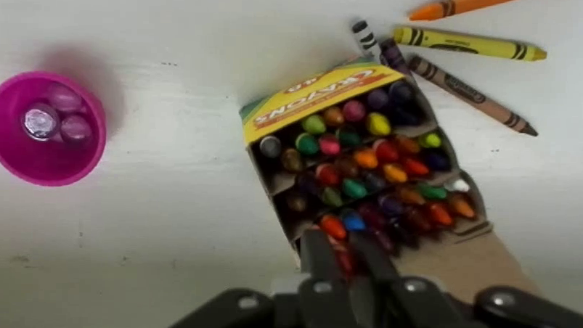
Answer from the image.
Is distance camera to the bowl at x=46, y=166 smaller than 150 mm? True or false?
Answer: False.
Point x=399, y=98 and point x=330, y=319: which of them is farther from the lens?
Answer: Point x=399, y=98 is the more distant one.
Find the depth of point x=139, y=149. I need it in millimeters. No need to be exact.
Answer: 304 mm or so.
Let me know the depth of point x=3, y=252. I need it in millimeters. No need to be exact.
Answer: I'd say 313 mm.
